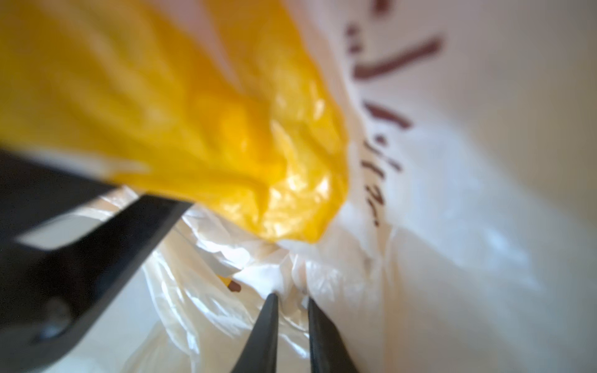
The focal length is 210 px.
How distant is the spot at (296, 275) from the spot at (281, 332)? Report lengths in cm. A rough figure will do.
Approx. 3 cm
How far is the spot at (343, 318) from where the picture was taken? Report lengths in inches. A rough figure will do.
Approx. 4 in
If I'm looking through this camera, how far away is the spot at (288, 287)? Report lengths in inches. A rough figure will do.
Approx. 4 in
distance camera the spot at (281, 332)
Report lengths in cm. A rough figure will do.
Approx. 11 cm
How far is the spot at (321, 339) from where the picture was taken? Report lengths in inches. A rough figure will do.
Approx. 3 in
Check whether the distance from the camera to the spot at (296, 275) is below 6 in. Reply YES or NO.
YES
